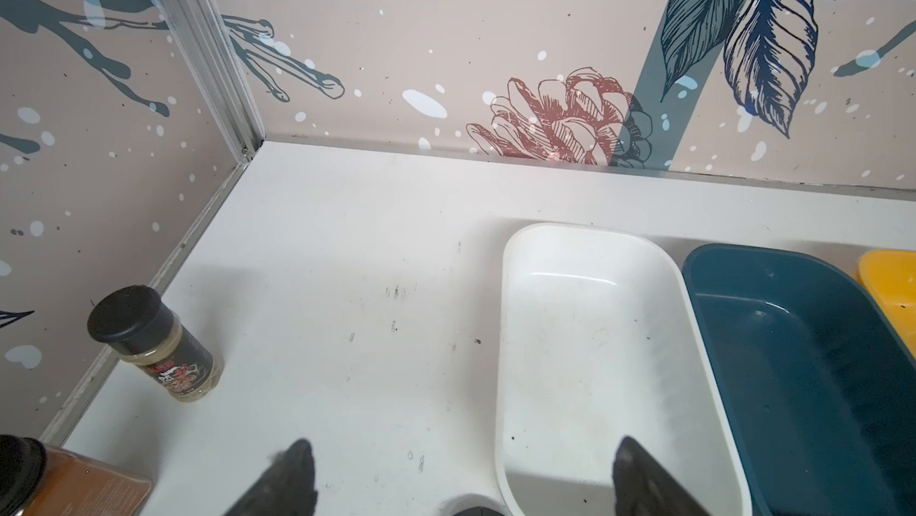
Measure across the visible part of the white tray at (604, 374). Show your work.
True size ≈ 16.9 cm
Opposite edges: (498, 410), (711, 372)
Apparent size = sqrt((711 - 498)^2 + (410 - 372)^2) = 216 px
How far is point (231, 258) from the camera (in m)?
0.406
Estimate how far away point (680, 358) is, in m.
0.314
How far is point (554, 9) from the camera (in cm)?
42.9
